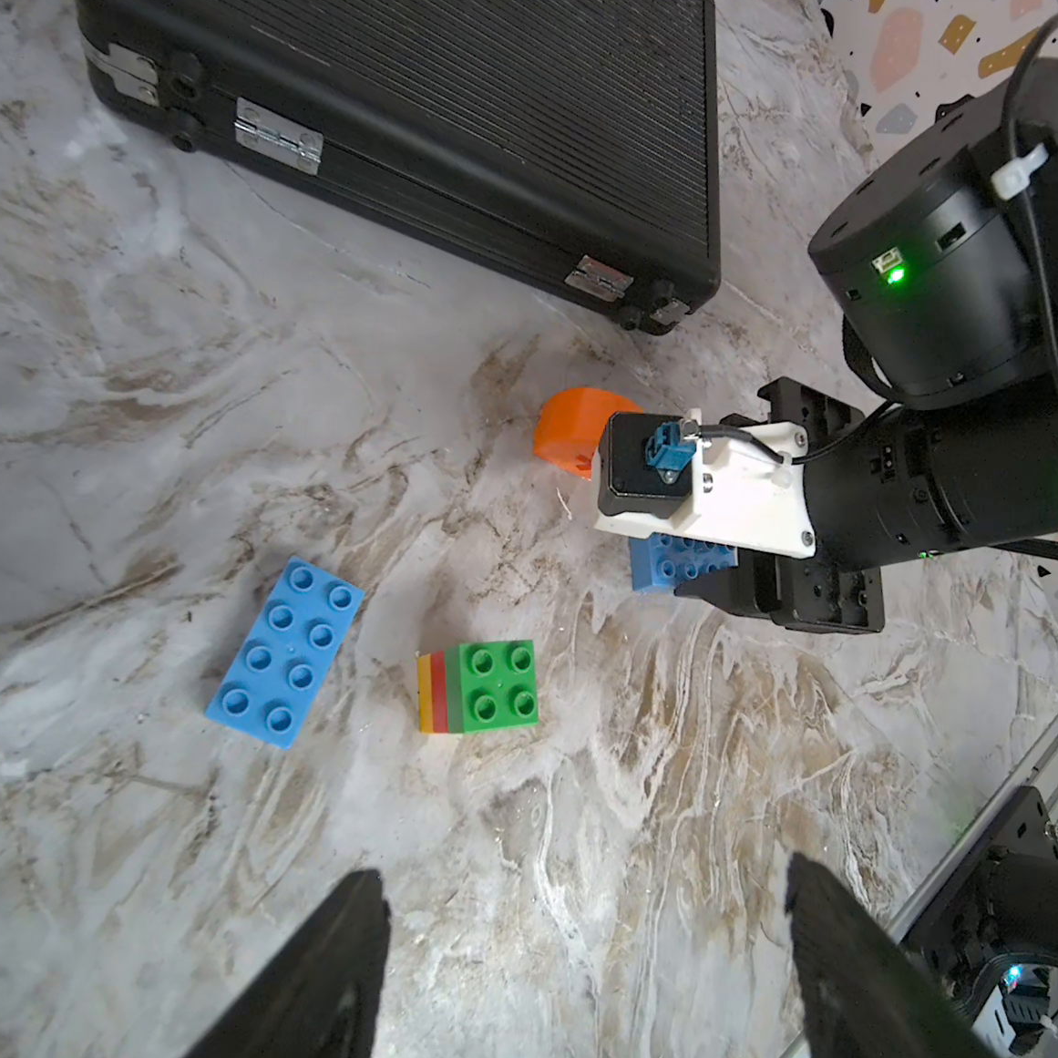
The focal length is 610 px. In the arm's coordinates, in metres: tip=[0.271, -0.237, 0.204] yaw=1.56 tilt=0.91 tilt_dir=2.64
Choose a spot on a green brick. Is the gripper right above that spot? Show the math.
Green brick: at (499, 665)
Spot straight below the gripper: (346, 807)
Gap right in the image: about 0.040 m
Gap up in the image: about 0.050 m
Image right, in the arm's axes = (cos(yaw), sin(yaw)) = (cos(1.56), sin(1.56)) = (0.011, 1.000)
Image up, in the arm's axes = (-sin(yaw), cos(yaw)) = (-1.000, 0.011)
Move = gap right * image right + gap up * image up = 0.040 * (0.011, 1.000) + 0.050 * (-1.000, 0.011) = (-0.050, 0.041) m
New position = tip + move = (0.271, -0.237) + (-0.050, 0.041) = (0.221, -0.196) m
Length of the move = sqrt((-0.050)^2 + 0.041^2) = 0.065 m
Lined up (within 0.02 m)? 0.065 >= 0.02, so no
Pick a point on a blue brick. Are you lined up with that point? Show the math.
Blue brick: at (262, 703)
Spot straight below the gripper: (346, 807)
Gap right in the image: about -0.037 m
Gap up in the image: about 0.038 m
Image right, in the arm's axes = (cos(yaw), sin(yaw)) = (cos(1.56), sin(1.56)) = (0.011, 1.000)
Image up, in the arm's axes = (-sin(yaw), cos(yaw)) = (-1.000, 0.011)
Move = gap right * image right + gap up * image up = -0.037 * (0.011, 1.000) + 0.038 * (-1.000, 0.011) = (-0.038, -0.037) m
New position = tip + move = (0.271, -0.237) + (-0.038, -0.037) = (0.233, -0.274) m
Length of the move = sqrt((-0.038)^2 + (-0.037)^2) = 0.053 m
Lined up (within 0.02 m)? 0.053 >= 0.02, so no
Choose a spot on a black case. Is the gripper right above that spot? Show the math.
Black case: at (499, 114)
Spot straight below the gripper: (346, 807)
Gap right in the image: about 0.025 m
Gap up in the image: about 0.290 m
Image right, in the arm's axes = (cos(yaw), sin(yaw)) = (cos(1.56), sin(1.56)) = (0.011, 1.000)
Image up, in the arm's axes = (-sin(yaw), cos(yaw)) = (-1.000, 0.011)
Move = gap right * image right + gap up * image up = 0.025 * (0.011, 1.000) + 0.290 * (-1.000, 0.011) = (-0.290, 0.028) m
New position = tip + move = (0.271, -0.237) + (-0.290, 0.028) = (-0.019, -0.209) m
Length of the move = sqrt((-0.290)^2 + 0.028^2) = 0.291 m
Lined up (within 0.02 m)? 0.291 >= 0.02, so no
